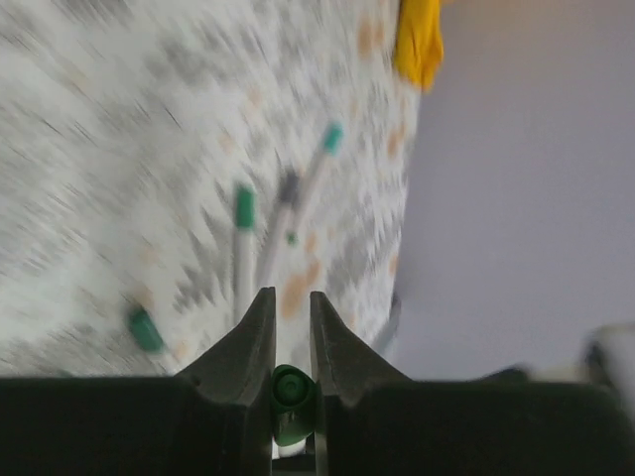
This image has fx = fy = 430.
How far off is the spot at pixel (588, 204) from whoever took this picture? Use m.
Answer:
0.656
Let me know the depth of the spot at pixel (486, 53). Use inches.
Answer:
25.5
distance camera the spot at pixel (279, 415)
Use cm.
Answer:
10.1
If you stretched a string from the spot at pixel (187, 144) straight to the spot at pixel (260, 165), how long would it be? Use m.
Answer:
0.080
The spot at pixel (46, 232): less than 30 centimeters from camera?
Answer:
Yep
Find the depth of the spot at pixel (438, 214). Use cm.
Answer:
77.2
